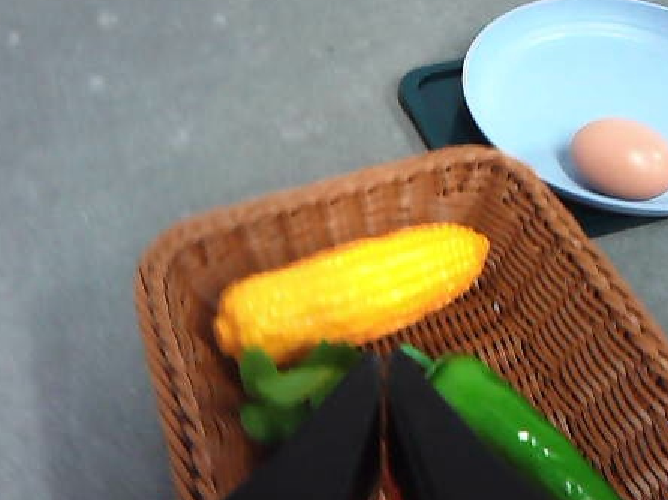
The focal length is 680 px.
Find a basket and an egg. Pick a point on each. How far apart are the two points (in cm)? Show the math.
Basket: at (575, 312), depth ≈ 31.4 cm
Egg: at (623, 159), depth ≈ 38.3 cm
Gap in the image plane ≈ 8.8 cm
Depth gap = 38.3 - 31.4 = 6.9 cm
Straight-line distance = sqrt(gap in the image plane^2 + depth gap^2) = sqrt(8.8^2 + 6.9^2) = 11.2 cm
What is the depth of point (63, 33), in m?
0.498
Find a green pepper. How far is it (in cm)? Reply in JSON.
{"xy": [523, 437], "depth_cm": 27.7}
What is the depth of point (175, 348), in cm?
27.0
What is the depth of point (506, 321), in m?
0.348
